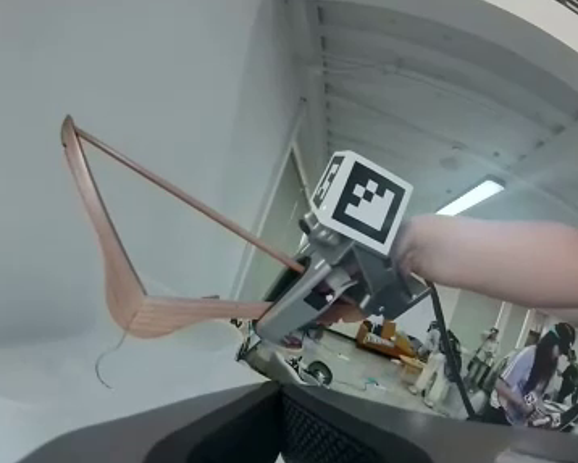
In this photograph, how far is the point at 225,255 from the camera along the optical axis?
154.8 centimetres

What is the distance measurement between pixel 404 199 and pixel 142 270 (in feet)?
3.00

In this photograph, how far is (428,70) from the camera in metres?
1.48

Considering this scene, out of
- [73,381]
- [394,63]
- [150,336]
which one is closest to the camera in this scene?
[150,336]

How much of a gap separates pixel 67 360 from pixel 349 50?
7.280 feet

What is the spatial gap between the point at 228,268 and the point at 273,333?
4.924 ft

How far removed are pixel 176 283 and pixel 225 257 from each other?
499 millimetres

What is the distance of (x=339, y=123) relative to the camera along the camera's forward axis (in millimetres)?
2528

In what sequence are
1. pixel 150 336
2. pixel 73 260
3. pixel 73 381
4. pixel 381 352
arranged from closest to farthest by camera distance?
pixel 150 336, pixel 73 381, pixel 73 260, pixel 381 352

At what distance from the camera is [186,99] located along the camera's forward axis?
801 mm

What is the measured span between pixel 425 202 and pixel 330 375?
108.21 inches

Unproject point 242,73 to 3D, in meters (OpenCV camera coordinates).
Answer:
(-0.210, -0.761, 1.075)

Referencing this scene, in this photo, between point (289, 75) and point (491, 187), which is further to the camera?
point (491, 187)

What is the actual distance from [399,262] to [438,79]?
194.4 centimetres

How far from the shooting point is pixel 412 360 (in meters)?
4.08

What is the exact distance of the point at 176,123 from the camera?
79.7 cm

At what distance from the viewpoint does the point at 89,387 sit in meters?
0.31

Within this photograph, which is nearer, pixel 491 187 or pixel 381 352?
pixel 491 187

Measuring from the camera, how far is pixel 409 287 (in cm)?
23.7

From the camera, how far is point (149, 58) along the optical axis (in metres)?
0.59

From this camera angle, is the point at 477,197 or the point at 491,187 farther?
the point at 477,197

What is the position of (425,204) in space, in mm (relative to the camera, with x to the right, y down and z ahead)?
(2037, -452, 3437)

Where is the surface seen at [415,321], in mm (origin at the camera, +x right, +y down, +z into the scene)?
(2919, 1990, 4963)
